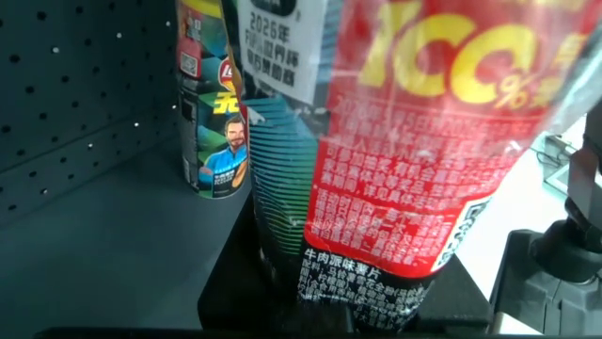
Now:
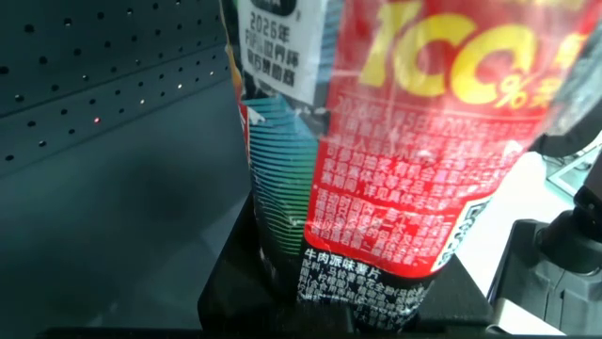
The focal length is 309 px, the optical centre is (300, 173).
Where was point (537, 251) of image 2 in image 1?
[533, 263]
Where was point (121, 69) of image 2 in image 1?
[119, 114]
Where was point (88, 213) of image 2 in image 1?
[91, 256]
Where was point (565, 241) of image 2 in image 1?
[559, 251]
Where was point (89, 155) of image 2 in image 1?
[91, 198]
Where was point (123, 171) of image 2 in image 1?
[124, 212]
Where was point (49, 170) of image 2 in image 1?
[53, 216]
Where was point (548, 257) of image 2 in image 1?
[544, 268]
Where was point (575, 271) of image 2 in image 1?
[571, 281]
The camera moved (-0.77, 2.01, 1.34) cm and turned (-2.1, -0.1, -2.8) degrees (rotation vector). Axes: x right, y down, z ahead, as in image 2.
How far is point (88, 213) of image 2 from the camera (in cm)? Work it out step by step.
Match in image 1: (91, 256)
Lens distortion: small
With the camera's turn undone = (91, 256) rotated by (2.1, 0.1, 2.8) degrees = (90, 234)
Shift in y = 234 - 213 = 21 px
Pixels from centre = 234 - 173 = 61 px
Depth = (focal length * move down - pixels from centre * move ahead) / shift = (309 * 2.01 - 61 * 1.34) / 21 = (621.09 - 81.74) / 21 = 539.35 / 21 = 25.7 cm
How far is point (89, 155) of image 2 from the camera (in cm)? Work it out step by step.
Match in image 1: (91, 198)
Lens distortion: small
With the camera's turn undone = (91, 198) rotated by (2.1, 0.1, 2.8) degrees = (91, 176)
Shift in y = 176 - 155 = 21 px
Pixels from centre = 176 - 173 = 3 px
Depth = (focal length * move down - pixels from centre * move ahead) / shift = (309 * 2.01 - 3 * 1.34) / 21 = (621.09 - 4.02) / 21 = 617.07 / 21 = 29.4 cm
